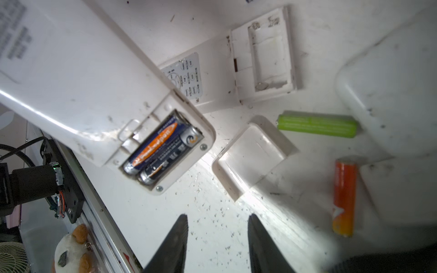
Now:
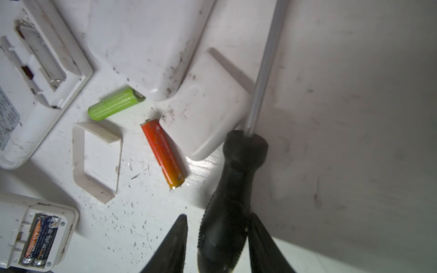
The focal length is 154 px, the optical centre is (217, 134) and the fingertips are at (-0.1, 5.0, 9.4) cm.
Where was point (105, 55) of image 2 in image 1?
[368, 95]
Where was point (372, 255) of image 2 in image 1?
out of view
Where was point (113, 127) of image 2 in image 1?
[285, 142]
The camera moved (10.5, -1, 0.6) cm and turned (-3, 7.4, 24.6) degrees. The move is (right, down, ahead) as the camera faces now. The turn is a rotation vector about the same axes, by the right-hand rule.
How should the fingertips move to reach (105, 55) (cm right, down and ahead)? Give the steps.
Same point in image 1: (368, 95)
Lens distortion: small
With the camera's turn undone = (368, 95) rotated by (3, -7.4, -24.6) degrees = (309, 40)
Disparity in x = 309 − 105 = 204 px
Pixels from centre = 309 − 217 = 92 px
Depth = (focal length × move right − pixels from centre × move ahead) ÷ disparity = (154 × 10.5 − 92 × 0.6) ÷ 204 = (1617 − 55.2) ÷ 204 = 1561.8 ÷ 204 = 7.7 cm
Right of the camera ≈ -5.6 cm
Down from the camera ≈ -3.7 cm
Offset = (right, down, depth) − fingertips = (-5.6, -3.7, 7.7) − (-0.1, 5.0, 9.4) = (-5.5, -8.7, -1.7) cm
Between the fingers? no
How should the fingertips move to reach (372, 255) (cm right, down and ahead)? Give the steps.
Same point in image 1: out of view, so can't triangulate
Depth by eye ≈ 7.9 cm
Right of the camera ≈ 8.0 cm
Down from the camera ≈ 5.9 cm
Offset = (right, down, depth) − fingertips = (8.0, 5.9, 7.9) − (-0.1, 5.0, 9.4) = (8.1, 0.9, -1.5) cm
Between the fingers? no
